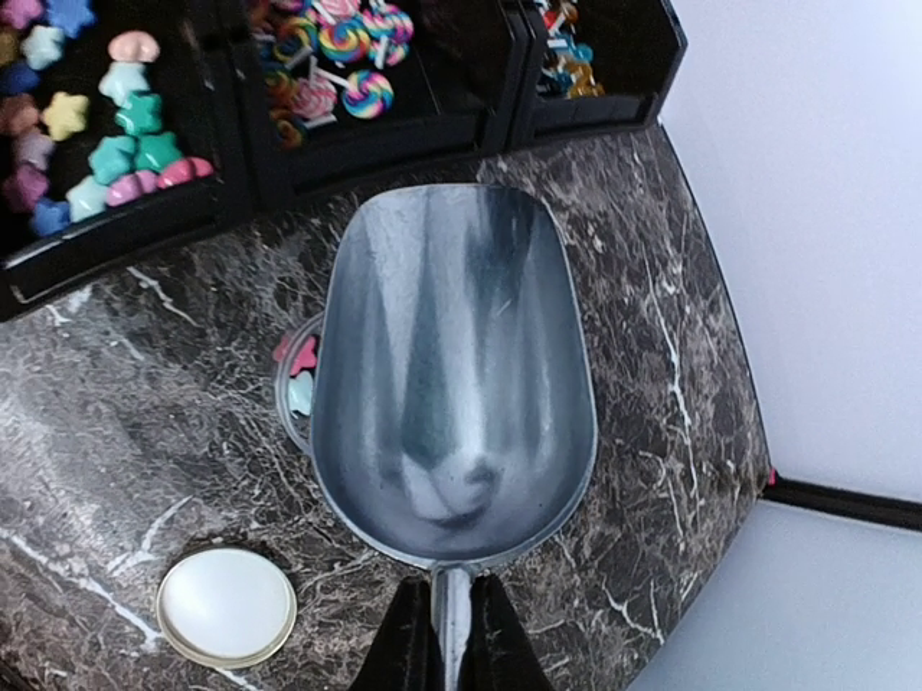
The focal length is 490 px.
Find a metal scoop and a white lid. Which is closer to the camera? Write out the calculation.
Metal scoop: pixel (453, 425), depth ≈ 11.3 cm
White lid: pixel (225, 601), depth ≈ 24.7 cm
Depths: 11.3 < 24.7
Closer: metal scoop
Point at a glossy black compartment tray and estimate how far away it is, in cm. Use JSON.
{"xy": [84, 255], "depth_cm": 15.1}
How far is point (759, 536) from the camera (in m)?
0.60
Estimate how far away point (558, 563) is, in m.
0.38
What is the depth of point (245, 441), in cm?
25.9
